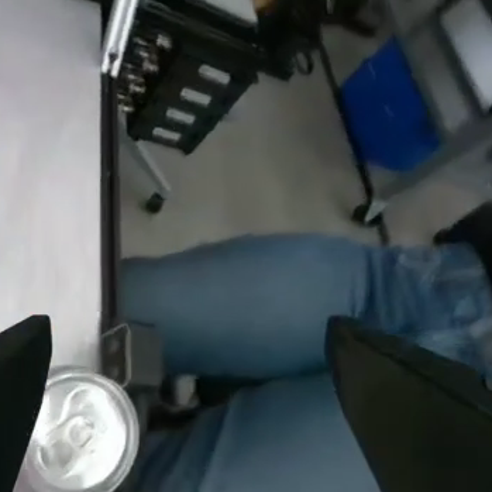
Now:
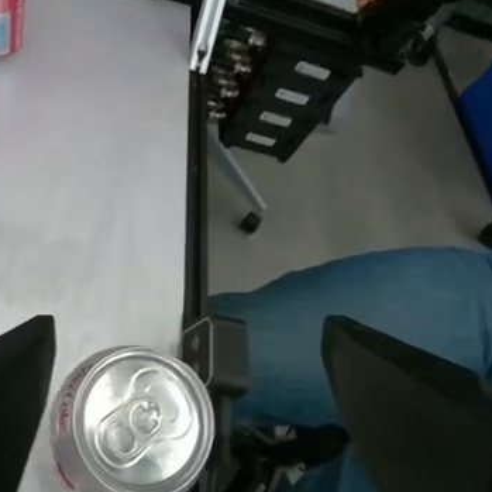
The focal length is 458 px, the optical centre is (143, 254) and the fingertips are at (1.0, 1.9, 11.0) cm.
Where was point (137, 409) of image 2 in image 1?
[73, 426]
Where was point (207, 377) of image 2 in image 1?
[126, 378]
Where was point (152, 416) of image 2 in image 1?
[86, 430]
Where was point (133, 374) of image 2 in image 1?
[68, 394]
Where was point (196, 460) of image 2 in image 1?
[124, 463]
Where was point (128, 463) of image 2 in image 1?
[67, 473]
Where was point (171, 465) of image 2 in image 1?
[103, 471]
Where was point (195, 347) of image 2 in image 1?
[113, 350]
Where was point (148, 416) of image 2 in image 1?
[83, 431]
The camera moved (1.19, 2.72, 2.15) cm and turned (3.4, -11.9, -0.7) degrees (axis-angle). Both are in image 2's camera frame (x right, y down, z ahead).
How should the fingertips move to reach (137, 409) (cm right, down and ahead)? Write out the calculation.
In image 1: (73, 426)
Lens distortion: small
Corrected for the turn = (73, 426) rotated by (-3.4, 11.9, 0.7) degrees = (166, 455)
Shift in y = 455 − 409 = 46 px
Pixels from centre = 455 − 254 = 201 px
Depth = (focal length × move down − pixels from centre × move ahead) / shift = (458 × 2.72 − 201 × 2.15) / 46 = (1245.76 − 432.15) / 46 = 813.61 / 46 = 17.7 cm
Right of the camera = (x − centre x) × depth / focal length = (137 − 143) × 17.7 / 458 = -0.2 cm
Down from the camera = (y − centre y) × depth / focal length = (409 − 254) × 17.7 / 458 = 6.0 cm
Offset = (right, down, depth) − fingertips = (-0.2, 6.0, 17.7) − (1.0, 1.9, 11.0) = (-1.2, 4.1, 6.7) cm
Between the fingers? no
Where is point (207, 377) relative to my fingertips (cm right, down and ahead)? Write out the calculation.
In image 1: (126, 378)
Lens distortion: small
Corrected for the turn = (126, 378) rotated by (-3.4, 11.9, 0.7) degrees = (221, 410)
Shift in y = 410 − 377 = 33 px
Pixels from centre = 410 − 254 = 156 px
Depth = (focal length × move down − pixels from centre × move ahead) / shift = (458 × 2.72 − 156 × 2.15) / 33 = (1245.76 − 335.4) / 33 = 910.36 / 33 = 27.6 cm
Right of the camera = (x − centre x) × depth / focal length = (207 − 143) × 27.6 / 458 = 3.9 cm
Down from the camera = (y − centre y) × depth / focal length = (377 − 254) × 27.6 / 458 = 7.4 cm
Offset = (right, down, depth) − fingertips = (3.9, 7.4, 27.6) − (1.0, 1.9, 11.0) = (2.9, 5.5, 16.6) cm
Between the fingers? no
